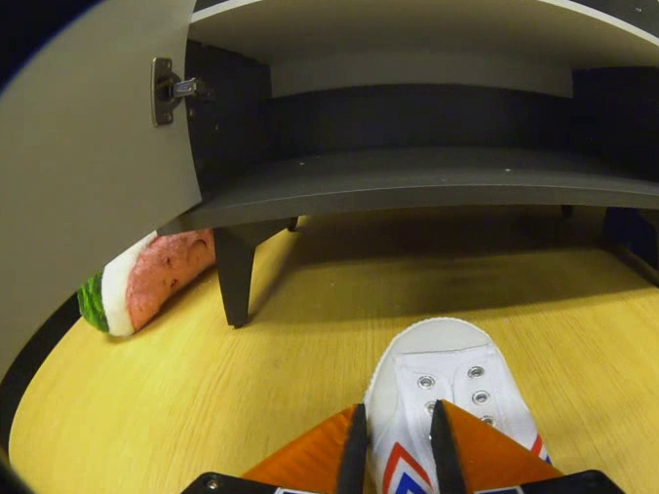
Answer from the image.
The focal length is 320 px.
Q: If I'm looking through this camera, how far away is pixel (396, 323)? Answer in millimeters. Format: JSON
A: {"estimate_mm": 240}
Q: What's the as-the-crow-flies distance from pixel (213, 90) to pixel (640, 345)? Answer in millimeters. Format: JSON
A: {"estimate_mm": 442}
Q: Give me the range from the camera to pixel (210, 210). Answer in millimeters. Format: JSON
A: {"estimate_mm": 201}
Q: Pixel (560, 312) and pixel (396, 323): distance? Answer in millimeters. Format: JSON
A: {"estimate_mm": 146}
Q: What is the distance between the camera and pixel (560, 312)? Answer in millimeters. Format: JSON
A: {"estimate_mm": 207}
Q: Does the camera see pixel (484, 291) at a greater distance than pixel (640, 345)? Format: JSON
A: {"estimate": true}
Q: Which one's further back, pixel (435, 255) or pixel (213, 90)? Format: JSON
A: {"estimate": "pixel (435, 255)"}
